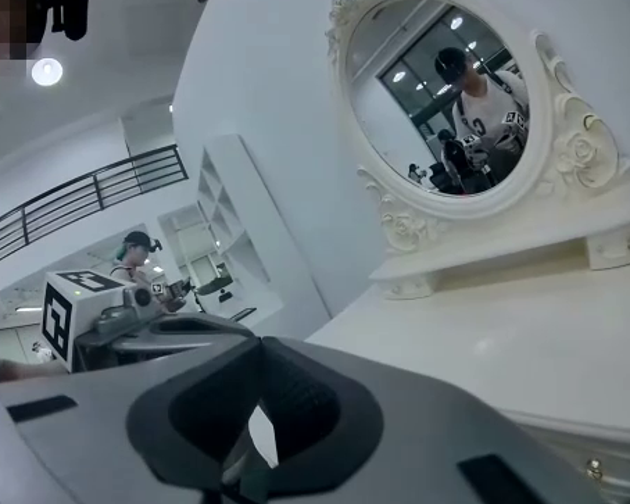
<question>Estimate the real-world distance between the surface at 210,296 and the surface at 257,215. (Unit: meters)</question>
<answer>approx. 1.495 meters</answer>
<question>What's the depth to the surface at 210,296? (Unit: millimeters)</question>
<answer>approx. 2181 millimeters</answer>
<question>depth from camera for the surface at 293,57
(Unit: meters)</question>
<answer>approx. 0.636 meters</answer>
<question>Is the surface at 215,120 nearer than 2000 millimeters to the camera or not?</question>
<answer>yes</answer>
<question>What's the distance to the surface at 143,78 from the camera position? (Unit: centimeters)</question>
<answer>approx. 232.5 centimeters</answer>
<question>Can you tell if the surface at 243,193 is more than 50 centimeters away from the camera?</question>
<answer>yes</answer>
